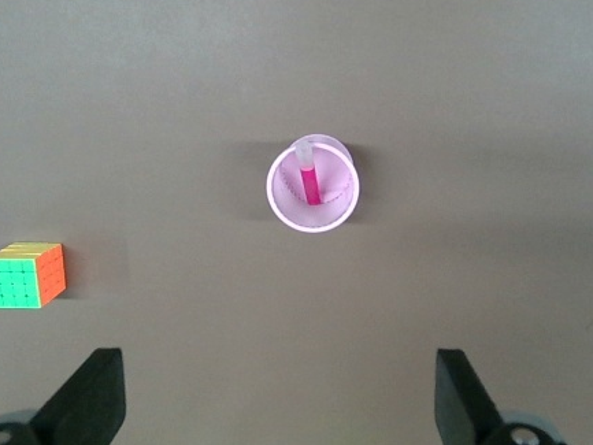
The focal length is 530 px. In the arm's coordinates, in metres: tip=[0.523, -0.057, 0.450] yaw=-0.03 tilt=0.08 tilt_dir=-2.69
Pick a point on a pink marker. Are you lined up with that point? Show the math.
Pink marker: at (304, 149)
Spot straight below the gripper: (332, 189)
Gap right in the picture ≈ -0.022 m
Gap up in the picture ≈ 0.050 m
Picture right, in the arm's axes = (cos(yaw), sin(yaw)) = (cos(-0.03), sin(-0.03)) = (1.000, -0.030)
Picture up, in the arm's axes = (-sin(yaw), cos(yaw)) = (0.030, 1.000)
Move = gap right × picture right + gap up × picture up = -0.022 × (1.000, -0.030) + 0.050 × (0.030, 1.000) = (-0.020, 0.051) m
Target = tip + move = (0.523, -0.057) + (-0.020, 0.051) = (0.503, -0.006) m
Distance to move = √((-0.020)² + 0.051²) = 0.055 m
Lined up (within 0.02 m)? 0.055 ≥ 0.02, so no
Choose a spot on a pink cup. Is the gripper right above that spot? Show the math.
Pink cup: at (338, 211)
Spot straight below the gripper: (332, 189)
Gap right in the picture ≈ 0.007 m
Gap up in the picture ≈ -0.016 m
Picture right, in the arm's axes = (cos(yaw), sin(yaw)) = (cos(-0.03), sin(-0.03)) = (1.000, -0.030)
Picture up, in the arm's axes = (-sin(yaw), cos(yaw)) = (0.030, 1.000)
Move = gap right × picture right + gap up × picture up = 0.007 × (1.000, -0.030) + (-0.016) × (0.030, 1.000) = (0.007, -0.016) m
Target = tip + move = (0.523, -0.057) + (0.007, -0.016) = (0.530, -0.073) m
Distance to move = √(0.007² + (-0.016)²) = 0.017 m
Lined up (within 0.02 m)? 0.017 < 0.02, so yes
